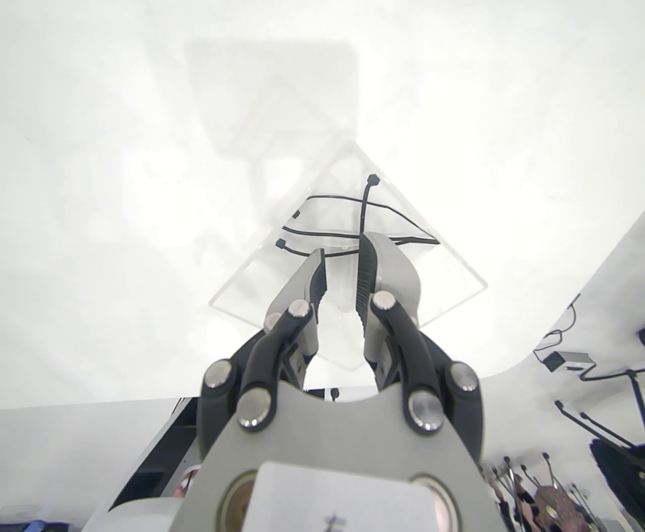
Need depth of the spot at pixel (332, 44) from the camera. Report lengths in millimetres. Roughly is fine. Just the number.
89
Work out how far the spot at pixel (310, 176) is from the camera's viewpoint. Report lengths in millimetres. Roughly is fine. Just the number.
116
Report the depth value at the spot at pixel (472, 55). Report lengths in millimetres. Roughly is fine. Just the number.
93
From the camera, how far is the spot at pixel (545, 350) (millimetres)? Roughly is fine. Just the number.
1439
